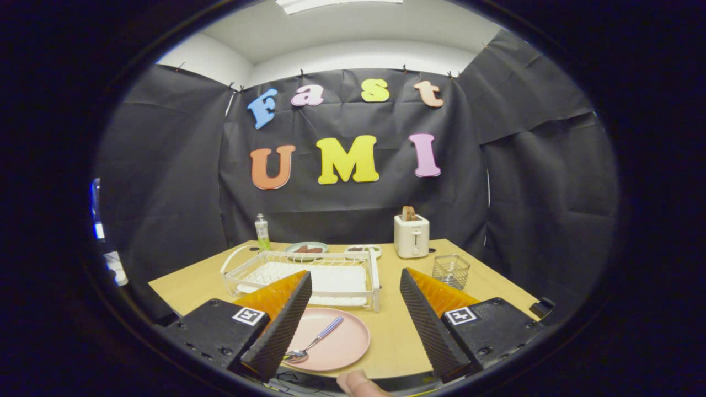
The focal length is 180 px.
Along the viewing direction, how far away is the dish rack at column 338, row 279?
~47.8 cm.
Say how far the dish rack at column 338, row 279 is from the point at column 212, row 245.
~99.5 cm.
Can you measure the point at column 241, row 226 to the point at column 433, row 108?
~162.3 cm.
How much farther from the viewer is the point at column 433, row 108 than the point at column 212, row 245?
~13.1 cm.
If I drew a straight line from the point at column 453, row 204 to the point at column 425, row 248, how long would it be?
~51.2 cm.
